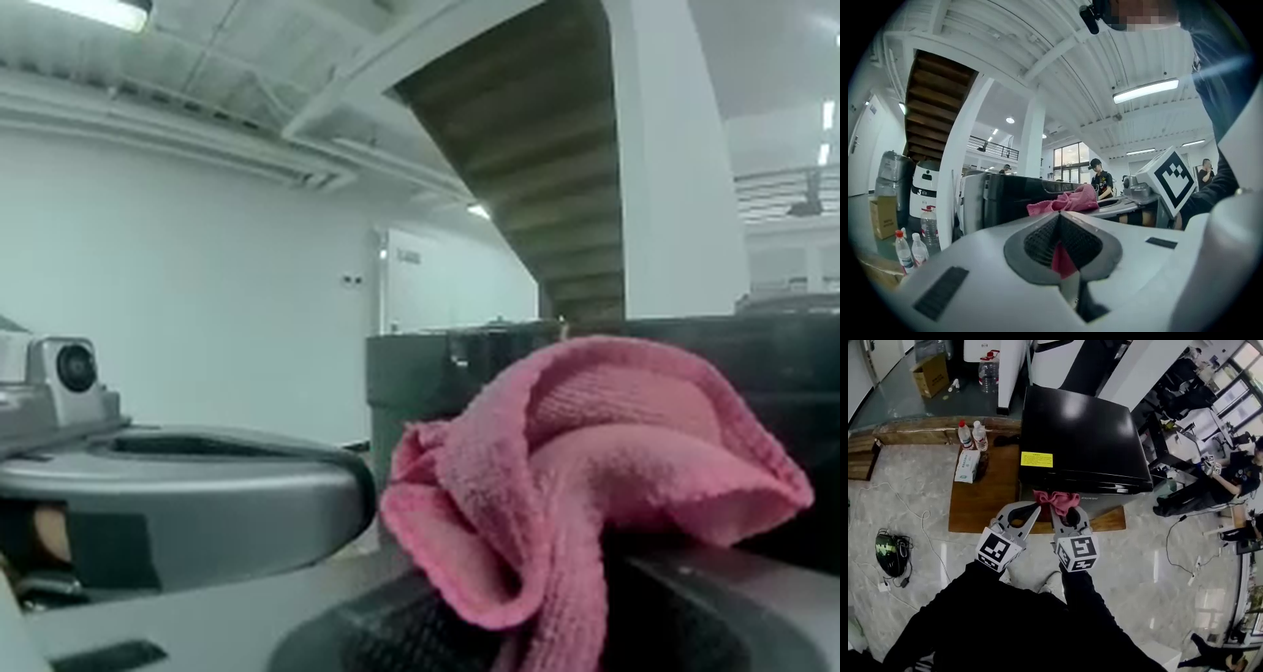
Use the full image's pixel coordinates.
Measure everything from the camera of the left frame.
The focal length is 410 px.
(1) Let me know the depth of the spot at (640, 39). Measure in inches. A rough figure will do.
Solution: 43
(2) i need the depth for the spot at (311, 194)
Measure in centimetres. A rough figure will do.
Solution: 336
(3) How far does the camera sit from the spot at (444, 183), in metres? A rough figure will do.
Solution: 3.38
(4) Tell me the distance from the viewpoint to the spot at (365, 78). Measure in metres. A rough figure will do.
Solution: 2.04
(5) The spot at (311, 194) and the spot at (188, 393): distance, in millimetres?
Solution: 1751
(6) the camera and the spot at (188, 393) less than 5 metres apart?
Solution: Yes
